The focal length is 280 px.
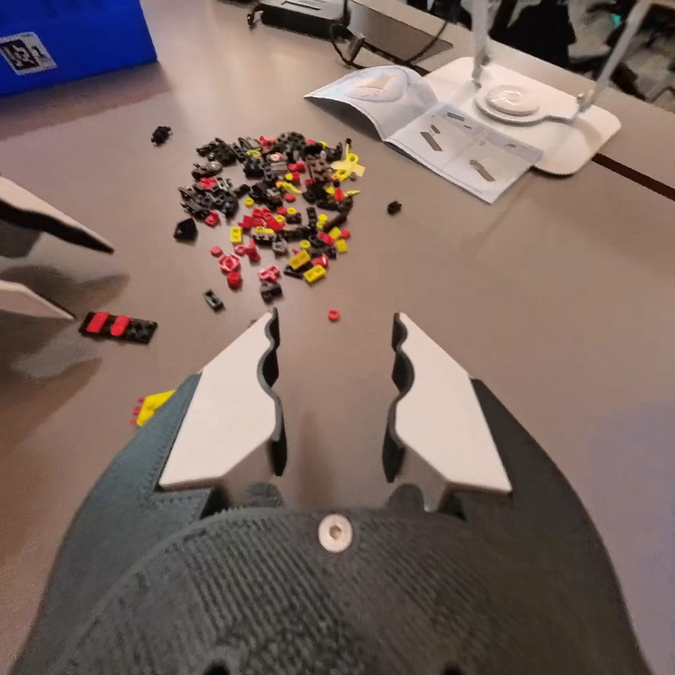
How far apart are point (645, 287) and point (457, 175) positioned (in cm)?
18.8

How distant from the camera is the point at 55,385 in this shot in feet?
0.593

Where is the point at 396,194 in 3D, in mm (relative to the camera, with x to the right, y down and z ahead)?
(56, -138, 273)

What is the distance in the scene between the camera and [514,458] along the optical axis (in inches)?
2.62

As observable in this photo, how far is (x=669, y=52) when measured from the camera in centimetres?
204.3

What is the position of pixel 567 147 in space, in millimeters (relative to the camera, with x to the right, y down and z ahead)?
(250, -207, 308)

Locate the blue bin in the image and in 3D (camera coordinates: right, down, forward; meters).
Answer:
[73,36], at (-0.293, -0.334, 0.314)

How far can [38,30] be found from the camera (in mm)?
298

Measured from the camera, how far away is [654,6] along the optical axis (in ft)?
3.955

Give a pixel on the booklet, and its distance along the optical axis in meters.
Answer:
(438, 139), 0.307 meters

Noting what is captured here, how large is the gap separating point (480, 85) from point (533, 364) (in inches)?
14.81

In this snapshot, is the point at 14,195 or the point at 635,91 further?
the point at 635,91

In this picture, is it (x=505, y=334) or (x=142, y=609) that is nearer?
(x=142, y=609)

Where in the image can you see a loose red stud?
(333, 315)

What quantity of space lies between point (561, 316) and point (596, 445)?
94mm

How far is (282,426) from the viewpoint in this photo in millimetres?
79

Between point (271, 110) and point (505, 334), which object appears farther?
point (271, 110)

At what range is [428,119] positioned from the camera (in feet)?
1.045

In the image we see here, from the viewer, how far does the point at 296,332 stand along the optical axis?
8.02 inches

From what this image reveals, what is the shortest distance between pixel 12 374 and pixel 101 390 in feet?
0.197
